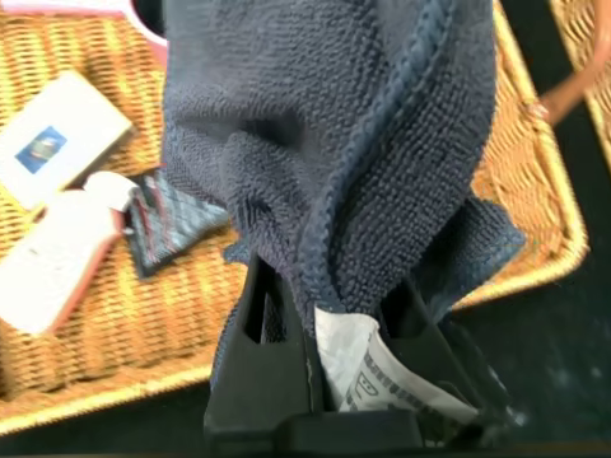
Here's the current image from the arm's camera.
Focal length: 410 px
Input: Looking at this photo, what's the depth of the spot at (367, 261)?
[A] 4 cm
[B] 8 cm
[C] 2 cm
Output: [B]
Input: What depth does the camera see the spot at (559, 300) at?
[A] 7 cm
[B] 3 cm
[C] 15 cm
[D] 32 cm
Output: [D]
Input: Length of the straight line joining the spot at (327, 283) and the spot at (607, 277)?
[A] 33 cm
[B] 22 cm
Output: [A]
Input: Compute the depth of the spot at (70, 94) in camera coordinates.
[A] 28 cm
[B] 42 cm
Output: [A]
